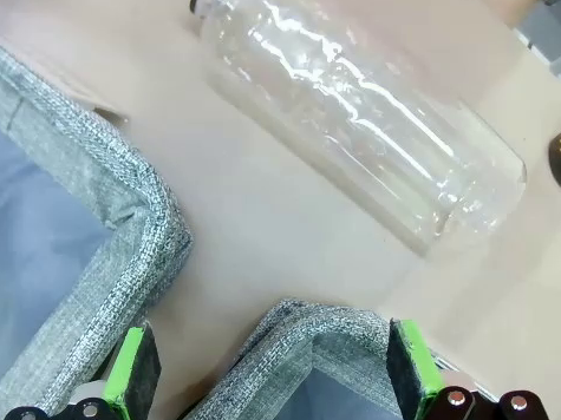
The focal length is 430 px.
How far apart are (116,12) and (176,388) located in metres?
0.256

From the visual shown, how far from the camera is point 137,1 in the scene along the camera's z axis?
0.270 m

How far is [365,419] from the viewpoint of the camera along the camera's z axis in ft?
0.811

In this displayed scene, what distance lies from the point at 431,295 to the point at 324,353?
9.2 centimetres

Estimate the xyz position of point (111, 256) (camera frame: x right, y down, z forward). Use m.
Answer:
(-0.097, 0.027, 0.232)

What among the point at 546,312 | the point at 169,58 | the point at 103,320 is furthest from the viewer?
the point at 546,312

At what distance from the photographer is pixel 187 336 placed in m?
0.244

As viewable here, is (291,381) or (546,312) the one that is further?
(546,312)

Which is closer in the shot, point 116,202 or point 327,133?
point 116,202

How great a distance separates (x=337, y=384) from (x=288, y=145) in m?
0.154

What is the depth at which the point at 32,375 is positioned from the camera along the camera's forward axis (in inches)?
8.19

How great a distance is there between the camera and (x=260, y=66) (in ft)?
0.904

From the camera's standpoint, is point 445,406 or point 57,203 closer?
point 445,406

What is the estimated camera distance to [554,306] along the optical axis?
11.84 inches

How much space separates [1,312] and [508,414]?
26.3 cm

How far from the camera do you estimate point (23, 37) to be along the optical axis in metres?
0.250

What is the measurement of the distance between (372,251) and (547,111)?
0.224 metres

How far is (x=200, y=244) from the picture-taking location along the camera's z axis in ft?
0.835

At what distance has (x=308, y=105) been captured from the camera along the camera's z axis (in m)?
0.280

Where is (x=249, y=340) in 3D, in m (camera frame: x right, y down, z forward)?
(-0.018, 0.078, 0.246)

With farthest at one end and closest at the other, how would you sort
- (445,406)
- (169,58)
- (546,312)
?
(546,312), (169,58), (445,406)

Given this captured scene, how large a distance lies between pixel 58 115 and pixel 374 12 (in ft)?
0.824

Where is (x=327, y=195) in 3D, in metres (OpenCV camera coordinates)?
(0.030, -0.010, 0.275)
